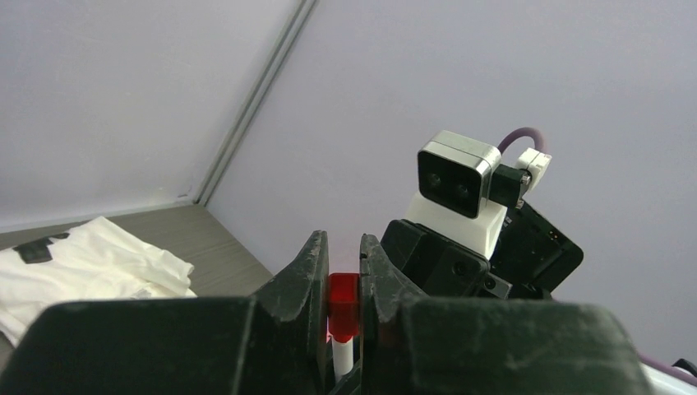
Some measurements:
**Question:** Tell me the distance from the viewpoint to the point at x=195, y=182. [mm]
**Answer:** Depth: 873mm.

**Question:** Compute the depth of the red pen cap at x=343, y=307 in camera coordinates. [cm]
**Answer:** The red pen cap at x=343, y=307 sits about 11.8cm away.

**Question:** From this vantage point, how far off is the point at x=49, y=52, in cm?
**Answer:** Around 46.3cm.

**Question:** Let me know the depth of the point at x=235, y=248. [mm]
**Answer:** I'd estimate 829mm.

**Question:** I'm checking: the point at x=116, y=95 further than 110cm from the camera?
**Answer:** no

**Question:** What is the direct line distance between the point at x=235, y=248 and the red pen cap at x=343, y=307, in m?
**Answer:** Estimated: 0.762m.

